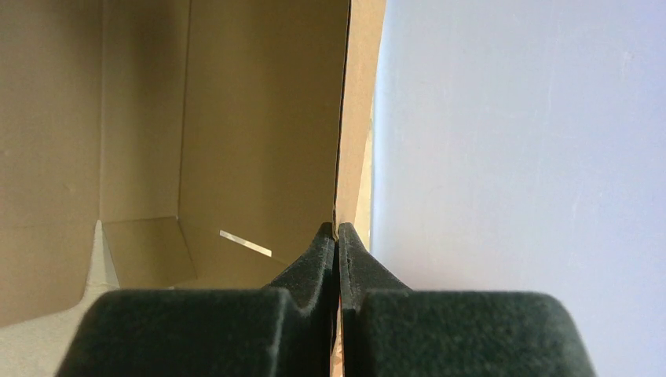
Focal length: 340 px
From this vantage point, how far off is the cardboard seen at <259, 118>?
About 20.8 cm from the camera.

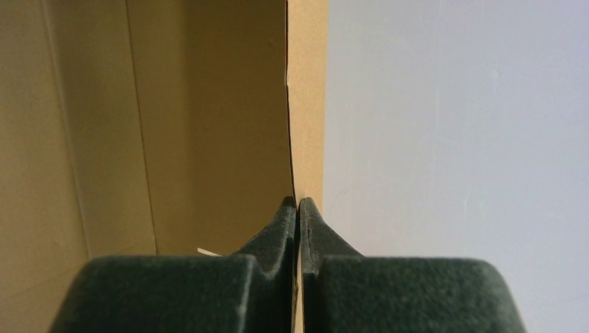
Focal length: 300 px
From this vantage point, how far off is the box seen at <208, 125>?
About 21.4 cm from the camera.

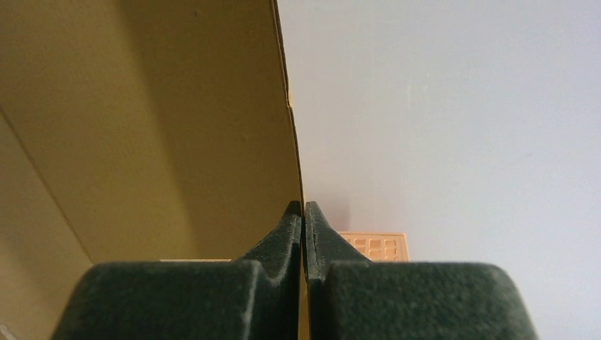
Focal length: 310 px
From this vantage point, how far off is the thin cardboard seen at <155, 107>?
About 17.2 cm from the camera.

